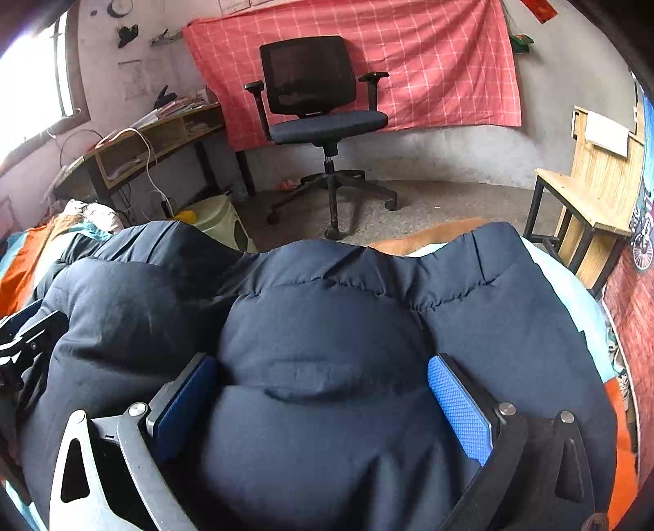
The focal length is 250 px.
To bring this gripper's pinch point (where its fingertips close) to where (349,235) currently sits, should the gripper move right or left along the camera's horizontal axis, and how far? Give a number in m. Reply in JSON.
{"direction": "right", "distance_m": 0.113}

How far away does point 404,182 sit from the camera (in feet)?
4.539

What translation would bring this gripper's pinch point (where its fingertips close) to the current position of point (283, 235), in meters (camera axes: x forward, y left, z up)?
(1.023, 0.188, 0.263)

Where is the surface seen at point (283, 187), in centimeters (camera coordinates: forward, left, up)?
(151.7, 25.9, 62.3)

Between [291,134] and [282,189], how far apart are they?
29.26 inches

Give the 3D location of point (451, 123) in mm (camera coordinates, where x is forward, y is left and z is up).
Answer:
(1090, -736, 923)

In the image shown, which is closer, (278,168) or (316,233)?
(316,233)

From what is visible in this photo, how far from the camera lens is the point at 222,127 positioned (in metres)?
1.101

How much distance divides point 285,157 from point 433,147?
0.894 metres

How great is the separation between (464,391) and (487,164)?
5.526 feet

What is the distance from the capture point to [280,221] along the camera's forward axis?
124.5 cm

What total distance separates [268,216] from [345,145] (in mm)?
632

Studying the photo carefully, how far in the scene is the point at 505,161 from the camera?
44.78 inches

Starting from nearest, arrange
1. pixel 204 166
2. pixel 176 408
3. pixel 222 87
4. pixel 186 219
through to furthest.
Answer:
1. pixel 176 408
2. pixel 186 219
3. pixel 222 87
4. pixel 204 166

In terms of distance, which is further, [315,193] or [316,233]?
[315,193]

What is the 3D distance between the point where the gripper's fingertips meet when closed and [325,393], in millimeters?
43

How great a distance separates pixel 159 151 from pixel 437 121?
1387mm

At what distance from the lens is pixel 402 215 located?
3.737 feet

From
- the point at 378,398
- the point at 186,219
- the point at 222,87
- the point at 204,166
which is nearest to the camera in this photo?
the point at 378,398

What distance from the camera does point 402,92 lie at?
101.0 cm

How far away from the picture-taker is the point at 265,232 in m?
1.194

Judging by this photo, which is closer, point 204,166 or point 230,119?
point 230,119

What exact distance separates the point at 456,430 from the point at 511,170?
5.842 feet

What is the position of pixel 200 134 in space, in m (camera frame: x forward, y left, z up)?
(0.943, 0.591, 0.716)

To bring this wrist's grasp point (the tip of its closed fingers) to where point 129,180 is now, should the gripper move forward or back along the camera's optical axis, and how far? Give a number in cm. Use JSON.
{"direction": "forward", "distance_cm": 47.1}

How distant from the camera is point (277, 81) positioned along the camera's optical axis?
2.922 feet

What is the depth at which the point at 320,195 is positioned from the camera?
4.556 ft
